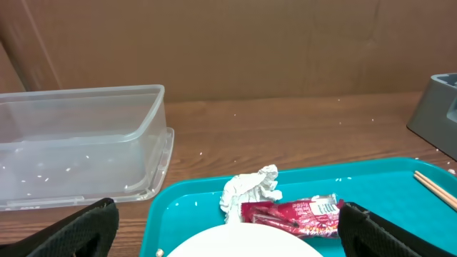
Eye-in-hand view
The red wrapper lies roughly 21 cm from the fingertips.
